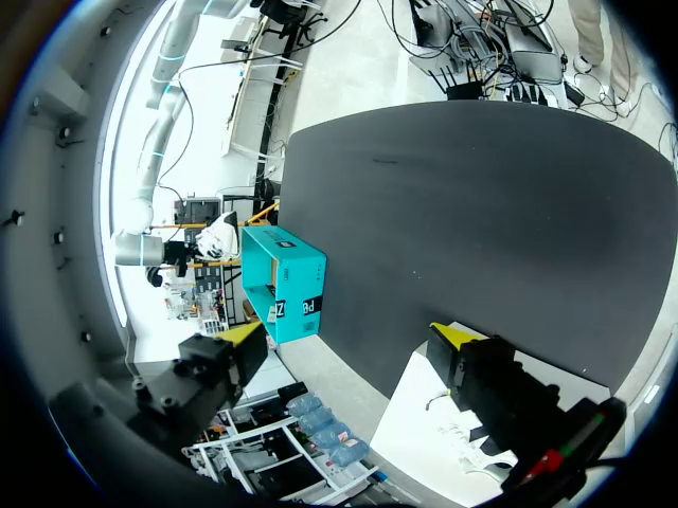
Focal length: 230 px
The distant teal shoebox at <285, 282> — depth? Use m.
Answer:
around 0.59 m
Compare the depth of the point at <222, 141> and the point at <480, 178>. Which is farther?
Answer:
the point at <222, 141>
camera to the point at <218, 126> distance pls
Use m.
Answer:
around 2.43 m
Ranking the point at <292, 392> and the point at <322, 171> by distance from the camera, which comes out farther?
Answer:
the point at <292, 392>
